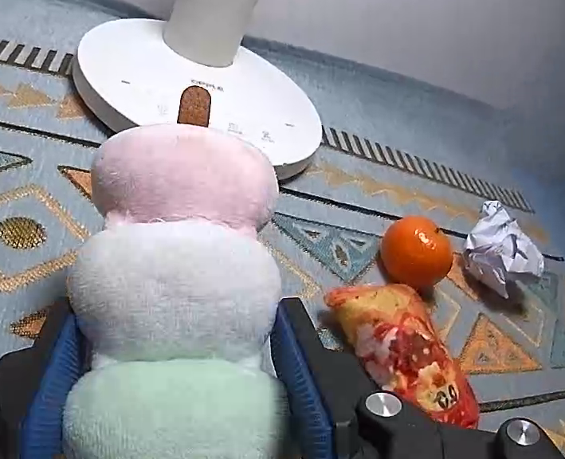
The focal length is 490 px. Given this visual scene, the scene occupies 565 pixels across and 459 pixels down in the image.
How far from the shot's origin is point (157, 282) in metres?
0.104

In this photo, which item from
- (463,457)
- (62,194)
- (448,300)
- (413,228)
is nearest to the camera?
(463,457)

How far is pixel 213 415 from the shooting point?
0.302 feet

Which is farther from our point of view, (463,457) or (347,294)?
(347,294)

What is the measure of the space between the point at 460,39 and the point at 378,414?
0.412 metres

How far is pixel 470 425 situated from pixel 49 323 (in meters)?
0.168

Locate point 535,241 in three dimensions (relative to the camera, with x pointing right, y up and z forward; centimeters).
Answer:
(23.0, -1.5, 40.0)

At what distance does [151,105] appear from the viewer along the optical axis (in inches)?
9.31

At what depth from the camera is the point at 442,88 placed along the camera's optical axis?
44.2 centimetres

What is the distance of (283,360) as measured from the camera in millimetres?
111

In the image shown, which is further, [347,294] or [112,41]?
[112,41]

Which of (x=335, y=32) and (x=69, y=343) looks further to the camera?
(x=335, y=32)

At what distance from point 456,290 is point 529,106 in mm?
312

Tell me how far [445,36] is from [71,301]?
1.331ft

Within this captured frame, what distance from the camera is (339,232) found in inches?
10.41

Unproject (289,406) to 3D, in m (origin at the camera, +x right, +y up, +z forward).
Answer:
(0.003, -0.039, 0.103)

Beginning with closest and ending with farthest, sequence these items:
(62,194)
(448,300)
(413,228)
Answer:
1. (62,194)
2. (413,228)
3. (448,300)

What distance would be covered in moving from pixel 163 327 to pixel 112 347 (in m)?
0.012

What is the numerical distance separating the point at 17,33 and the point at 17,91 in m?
0.071

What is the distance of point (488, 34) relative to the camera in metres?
0.412

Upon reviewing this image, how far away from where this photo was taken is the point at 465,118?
454 mm

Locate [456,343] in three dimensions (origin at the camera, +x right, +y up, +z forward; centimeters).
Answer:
(9.4, -6.1, 24.6)

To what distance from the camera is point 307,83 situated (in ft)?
1.248
